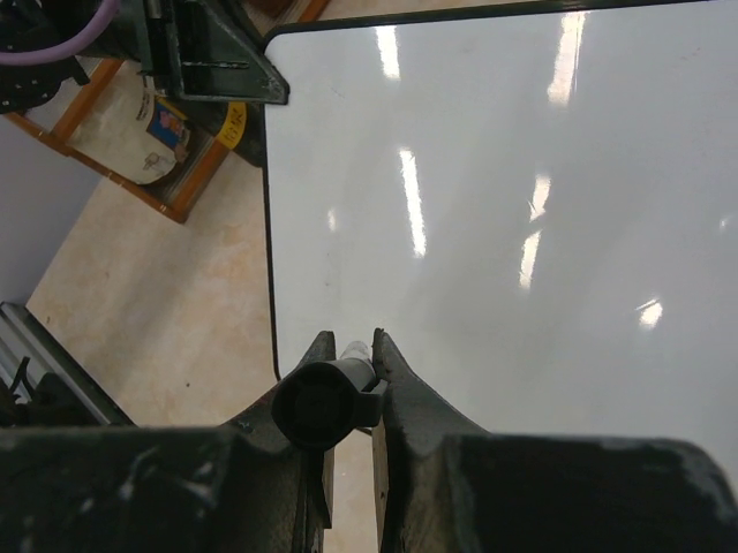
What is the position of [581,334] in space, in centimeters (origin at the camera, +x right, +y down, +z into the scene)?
(12.0, 3.0, 25.2)

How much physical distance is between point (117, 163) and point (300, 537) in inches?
22.94

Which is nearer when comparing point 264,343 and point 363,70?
point 363,70

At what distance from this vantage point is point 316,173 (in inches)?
12.54

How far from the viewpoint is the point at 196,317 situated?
1.721 ft

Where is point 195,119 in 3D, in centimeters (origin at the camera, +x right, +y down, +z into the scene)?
(-17.7, -16.5, 46.1)

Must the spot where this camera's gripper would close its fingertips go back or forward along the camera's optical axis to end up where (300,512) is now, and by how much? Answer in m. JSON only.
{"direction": "back", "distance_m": 0.091}

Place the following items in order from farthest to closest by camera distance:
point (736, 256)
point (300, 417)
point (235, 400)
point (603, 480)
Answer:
point (235, 400) → point (736, 256) → point (300, 417) → point (603, 480)

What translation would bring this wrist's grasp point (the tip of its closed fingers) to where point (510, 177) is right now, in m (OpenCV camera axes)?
(0.082, -0.076, 0.098)

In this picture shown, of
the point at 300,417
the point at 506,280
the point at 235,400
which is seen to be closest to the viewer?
the point at 300,417

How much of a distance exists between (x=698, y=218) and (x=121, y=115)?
1.785 feet

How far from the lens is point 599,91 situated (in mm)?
213

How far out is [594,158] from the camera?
0.728ft

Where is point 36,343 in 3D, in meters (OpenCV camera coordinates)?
(-0.469, 0.090, 0.631)

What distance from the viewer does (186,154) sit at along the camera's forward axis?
0.587 meters

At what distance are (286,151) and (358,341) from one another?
149mm

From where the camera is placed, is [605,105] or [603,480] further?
[605,105]

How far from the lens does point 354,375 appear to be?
0.301 ft

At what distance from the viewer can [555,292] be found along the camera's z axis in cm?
25.3

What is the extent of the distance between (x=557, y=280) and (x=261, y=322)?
32.2cm

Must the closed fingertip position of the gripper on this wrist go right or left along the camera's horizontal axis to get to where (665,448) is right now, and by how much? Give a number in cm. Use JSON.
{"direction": "right", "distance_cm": 2.6}

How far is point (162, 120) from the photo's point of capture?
545 millimetres

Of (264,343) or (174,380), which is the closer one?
(264,343)

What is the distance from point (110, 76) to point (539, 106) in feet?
1.504

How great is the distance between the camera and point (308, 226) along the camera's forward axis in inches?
13.28

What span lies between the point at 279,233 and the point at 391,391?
0.275 meters

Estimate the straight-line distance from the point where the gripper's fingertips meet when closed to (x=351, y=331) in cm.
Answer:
19.8
